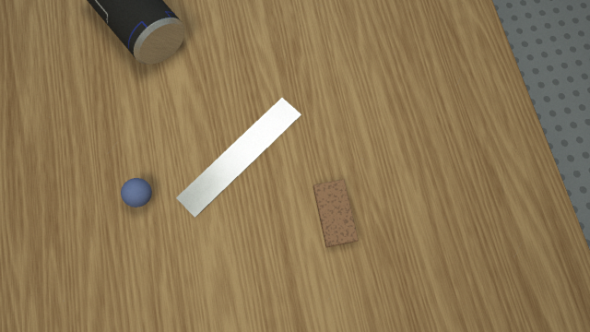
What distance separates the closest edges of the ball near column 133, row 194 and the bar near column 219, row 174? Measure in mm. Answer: 25 millimetres
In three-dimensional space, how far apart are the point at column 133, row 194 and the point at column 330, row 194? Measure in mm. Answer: 204 millimetres
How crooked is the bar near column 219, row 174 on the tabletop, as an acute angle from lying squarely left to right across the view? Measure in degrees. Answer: 46 deg
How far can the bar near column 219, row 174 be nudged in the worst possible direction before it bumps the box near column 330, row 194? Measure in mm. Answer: 68 millimetres
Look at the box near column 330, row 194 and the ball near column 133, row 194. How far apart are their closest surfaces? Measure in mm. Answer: 172 millimetres
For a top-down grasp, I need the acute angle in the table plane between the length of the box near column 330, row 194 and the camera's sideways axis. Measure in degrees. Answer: 79 deg
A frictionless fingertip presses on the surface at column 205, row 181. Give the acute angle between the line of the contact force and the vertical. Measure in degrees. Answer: 0 deg
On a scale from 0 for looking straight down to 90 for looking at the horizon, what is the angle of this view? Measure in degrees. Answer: 16 deg
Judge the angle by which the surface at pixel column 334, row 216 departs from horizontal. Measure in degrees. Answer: 0 deg
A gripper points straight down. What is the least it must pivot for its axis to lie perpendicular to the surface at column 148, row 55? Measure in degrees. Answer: 90 deg
